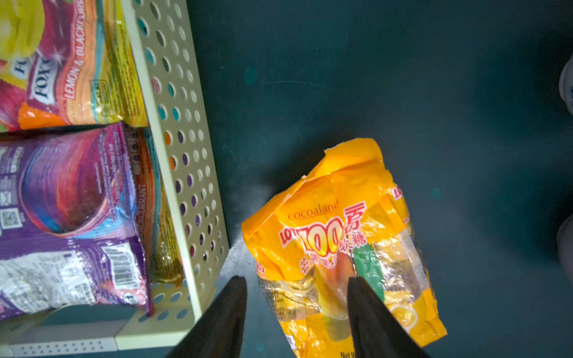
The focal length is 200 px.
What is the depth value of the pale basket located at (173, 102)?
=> 13.5 cm.
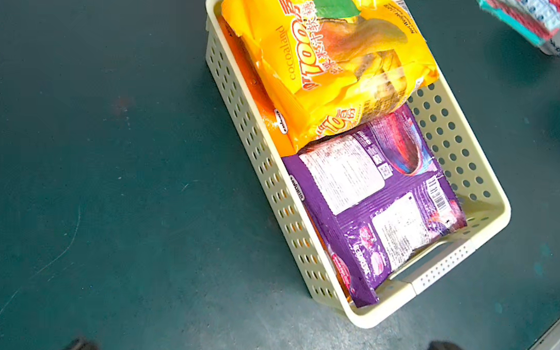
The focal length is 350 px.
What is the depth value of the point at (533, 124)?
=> 51.1 cm.
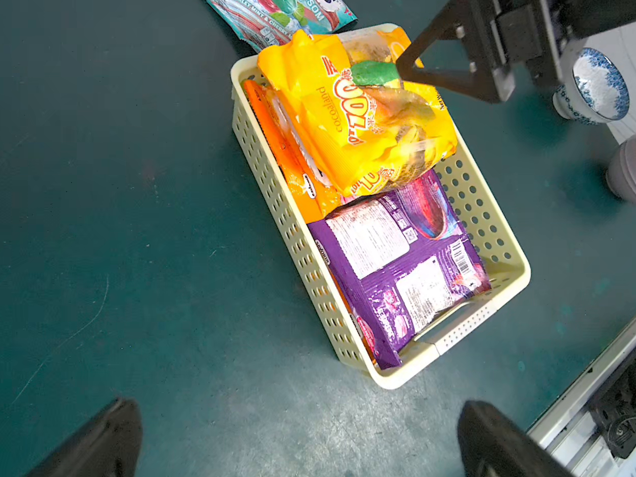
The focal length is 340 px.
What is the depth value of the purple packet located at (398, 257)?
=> 31.7 cm.
